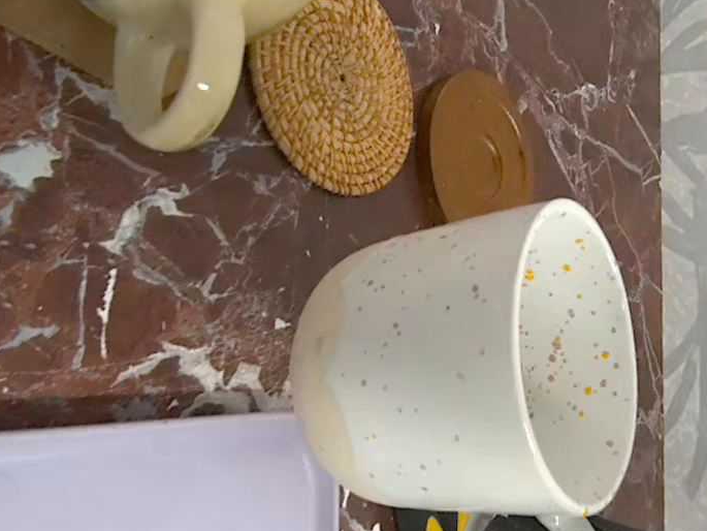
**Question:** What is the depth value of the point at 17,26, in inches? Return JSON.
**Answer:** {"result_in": 10.6}

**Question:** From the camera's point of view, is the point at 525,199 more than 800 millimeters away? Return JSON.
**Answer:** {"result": false}

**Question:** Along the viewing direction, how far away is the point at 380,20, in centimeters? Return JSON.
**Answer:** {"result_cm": 38.9}

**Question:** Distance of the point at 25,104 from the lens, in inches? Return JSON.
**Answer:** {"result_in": 10.7}

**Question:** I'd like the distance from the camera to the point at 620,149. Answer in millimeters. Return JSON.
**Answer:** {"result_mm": 595}

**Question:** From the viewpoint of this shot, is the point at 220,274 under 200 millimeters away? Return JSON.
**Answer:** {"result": false}

